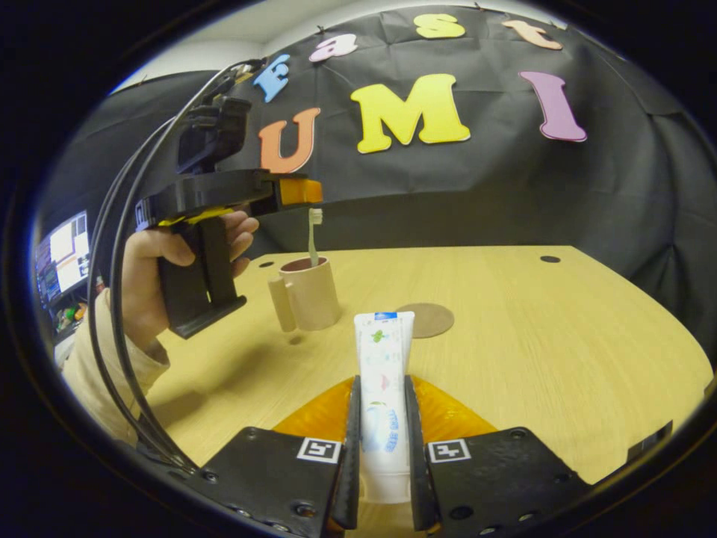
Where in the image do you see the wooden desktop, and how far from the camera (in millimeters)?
[543,336], 226 millimeters

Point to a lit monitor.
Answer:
(60,255)

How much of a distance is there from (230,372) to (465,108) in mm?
878

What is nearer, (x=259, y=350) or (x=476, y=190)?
(x=259, y=350)

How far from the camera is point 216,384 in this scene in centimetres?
24.4

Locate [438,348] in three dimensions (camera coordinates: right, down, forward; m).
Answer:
(0.095, 0.110, 0.264)

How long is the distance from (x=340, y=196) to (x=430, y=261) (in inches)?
15.76

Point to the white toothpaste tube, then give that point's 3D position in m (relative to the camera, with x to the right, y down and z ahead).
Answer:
[385, 347], at (0.015, 0.054, 0.138)

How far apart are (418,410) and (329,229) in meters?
0.75

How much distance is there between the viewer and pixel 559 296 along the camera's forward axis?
297 mm

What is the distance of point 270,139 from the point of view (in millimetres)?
842

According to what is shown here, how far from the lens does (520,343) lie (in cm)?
23.0

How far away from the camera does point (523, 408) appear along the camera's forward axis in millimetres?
143

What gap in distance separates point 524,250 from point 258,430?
2.255ft

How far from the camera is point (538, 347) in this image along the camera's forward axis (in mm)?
211

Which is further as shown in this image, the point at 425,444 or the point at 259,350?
the point at 259,350

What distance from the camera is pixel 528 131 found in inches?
16.40

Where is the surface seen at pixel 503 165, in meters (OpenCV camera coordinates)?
(0.379, -0.326, 0.503)

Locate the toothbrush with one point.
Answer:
(313, 244)

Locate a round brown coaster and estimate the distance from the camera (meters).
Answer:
[427, 319], 0.330 meters

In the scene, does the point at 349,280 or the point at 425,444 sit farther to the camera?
the point at 349,280

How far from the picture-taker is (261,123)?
2.759 feet
